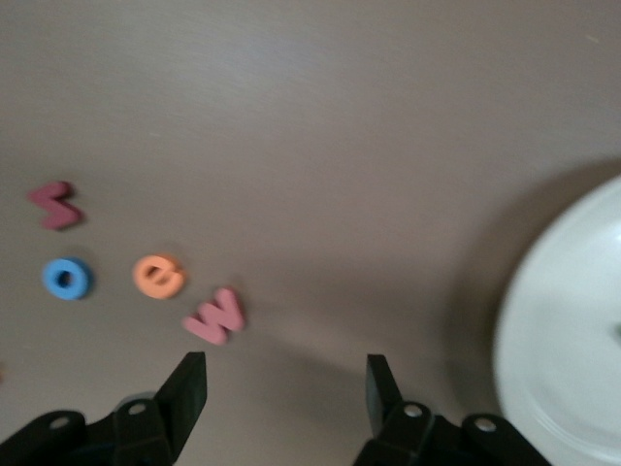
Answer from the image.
I want to know how far the surface at (177, 322) is from the camera. (Unit: inches) Just the number.
9.1
Is the surface at (208, 446) less than 21 inches from the camera? True or false?
True
What's the 3D distance the surface at (208, 303) to the surface at (502, 282) in inches? Just the number.
6.7
distance from camera to the surface at (502, 282) in inches? Just the number.
8.5
What distance separates the surface at (215, 441) from the camera in inches? Just the number.
9.5
